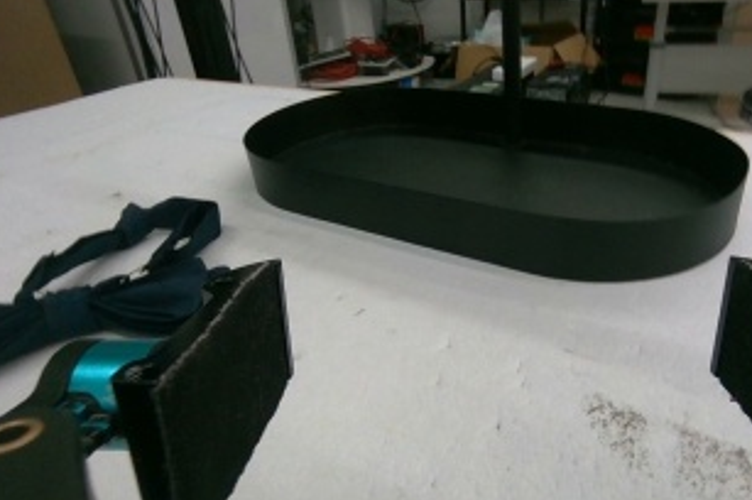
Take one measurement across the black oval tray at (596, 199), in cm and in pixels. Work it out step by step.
Real size ~ 24.5 cm
Opposite edges: (251, 158), (738, 208)
Apparent size = sqrt((738 - 251)**2 + (208 - 158)**2) = 490 px
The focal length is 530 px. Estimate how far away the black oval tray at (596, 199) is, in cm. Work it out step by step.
Depth = focal length * real size / apparent size = 530 * 24.5 / 490 = 26.5 cm
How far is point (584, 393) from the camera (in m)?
0.173
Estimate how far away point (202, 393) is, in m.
0.072
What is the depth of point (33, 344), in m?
0.206
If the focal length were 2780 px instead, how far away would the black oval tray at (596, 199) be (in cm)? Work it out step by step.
Depth = focal length * real size / apparent size = 2780 * 24.5 / 490 = 139.0 cm
